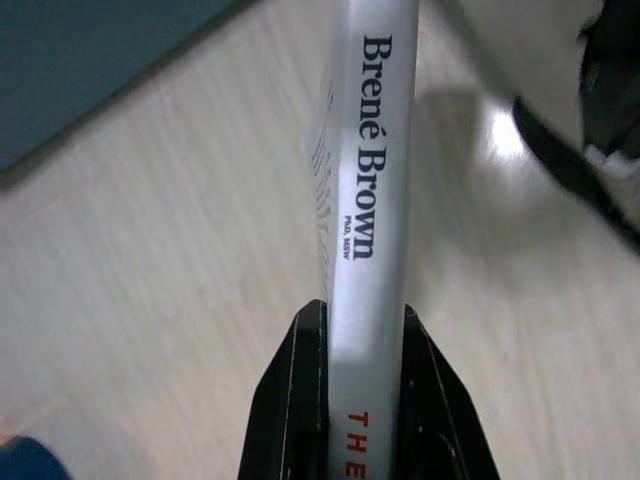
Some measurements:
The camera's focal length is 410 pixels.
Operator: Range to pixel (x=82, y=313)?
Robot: 67.7cm
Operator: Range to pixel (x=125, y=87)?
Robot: 51.2cm
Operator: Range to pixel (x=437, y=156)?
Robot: 40.5cm
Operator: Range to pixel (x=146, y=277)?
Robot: 59.4cm
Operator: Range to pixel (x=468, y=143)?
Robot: 39.1cm
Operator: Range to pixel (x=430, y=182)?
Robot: 41.3cm
